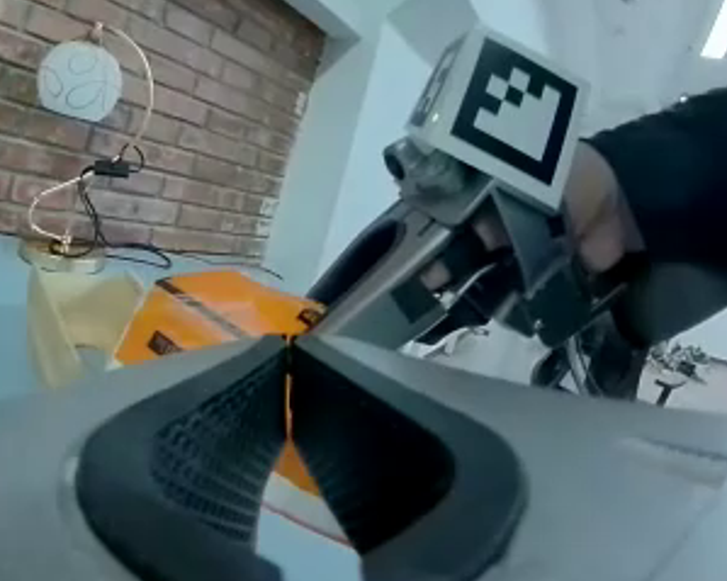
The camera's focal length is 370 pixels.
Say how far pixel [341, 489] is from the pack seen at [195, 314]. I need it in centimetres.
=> Approximately 11.2 centimetres.
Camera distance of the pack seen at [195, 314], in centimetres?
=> Roughly 17.6 centimetres from the viewpoint.
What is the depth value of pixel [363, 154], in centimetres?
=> I'd estimate 92.9 centimetres.
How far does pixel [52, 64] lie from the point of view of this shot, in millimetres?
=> Roughly 335 millimetres.
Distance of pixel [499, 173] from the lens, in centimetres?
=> 14.7 centimetres.
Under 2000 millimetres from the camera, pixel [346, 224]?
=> Yes.
